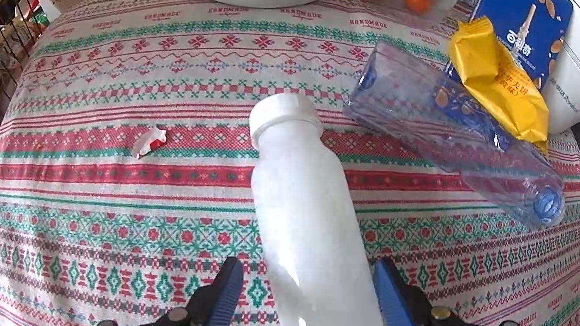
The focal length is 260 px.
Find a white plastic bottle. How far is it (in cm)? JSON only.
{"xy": [314, 252], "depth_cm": 10.5}
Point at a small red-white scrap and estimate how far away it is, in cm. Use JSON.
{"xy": [148, 140], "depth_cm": 14.8}
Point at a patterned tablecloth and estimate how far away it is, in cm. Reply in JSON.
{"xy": [106, 227], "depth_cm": 12.7}
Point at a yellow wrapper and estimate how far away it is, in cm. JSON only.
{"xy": [496, 86], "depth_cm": 13.4}
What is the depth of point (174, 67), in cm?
16.9
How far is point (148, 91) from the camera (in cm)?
15.8
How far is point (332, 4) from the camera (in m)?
0.22
